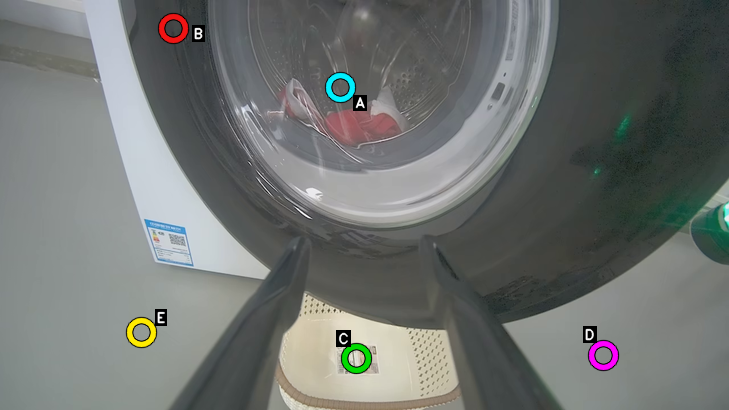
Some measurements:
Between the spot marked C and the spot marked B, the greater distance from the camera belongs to the spot marked C.
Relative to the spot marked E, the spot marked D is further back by 192 mm.
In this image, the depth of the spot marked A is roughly 440 mm.
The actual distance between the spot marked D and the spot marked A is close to 882 mm.
